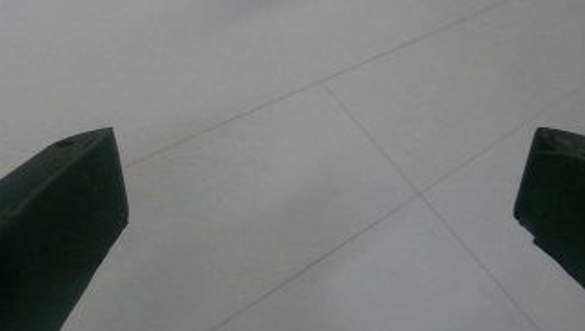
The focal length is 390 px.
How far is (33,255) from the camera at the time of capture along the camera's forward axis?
0.060 meters

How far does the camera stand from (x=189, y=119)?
22.0 cm

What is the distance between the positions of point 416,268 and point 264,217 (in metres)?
0.079

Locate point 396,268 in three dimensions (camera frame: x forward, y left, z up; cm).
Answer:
(18.9, -5.1, -5.0)

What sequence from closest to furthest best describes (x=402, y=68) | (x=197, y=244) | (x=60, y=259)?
(x=60, y=259) < (x=197, y=244) < (x=402, y=68)

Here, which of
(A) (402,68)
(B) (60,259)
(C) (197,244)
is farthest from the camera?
(A) (402,68)

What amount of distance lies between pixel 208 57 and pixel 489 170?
183 mm

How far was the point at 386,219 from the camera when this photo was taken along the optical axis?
20.3cm

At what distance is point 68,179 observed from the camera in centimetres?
6.8

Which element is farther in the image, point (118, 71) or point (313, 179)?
point (118, 71)

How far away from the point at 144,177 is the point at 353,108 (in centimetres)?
12.6

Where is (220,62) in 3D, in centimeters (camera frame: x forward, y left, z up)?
(24.6, 4.4, 6.4)

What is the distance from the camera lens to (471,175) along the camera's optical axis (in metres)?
0.225

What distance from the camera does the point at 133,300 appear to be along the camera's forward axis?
0.541 ft

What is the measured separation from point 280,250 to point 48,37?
0.625ft

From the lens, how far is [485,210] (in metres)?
0.214

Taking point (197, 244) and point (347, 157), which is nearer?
point (197, 244)

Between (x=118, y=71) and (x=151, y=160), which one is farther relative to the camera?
(x=118, y=71)

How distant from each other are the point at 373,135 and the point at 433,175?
4.1cm

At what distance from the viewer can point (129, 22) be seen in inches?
10.02

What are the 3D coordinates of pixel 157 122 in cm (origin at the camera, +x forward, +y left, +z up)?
(21.6, 7.4, 2.3)

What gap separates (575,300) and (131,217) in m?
0.222

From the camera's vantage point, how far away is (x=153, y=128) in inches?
8.41
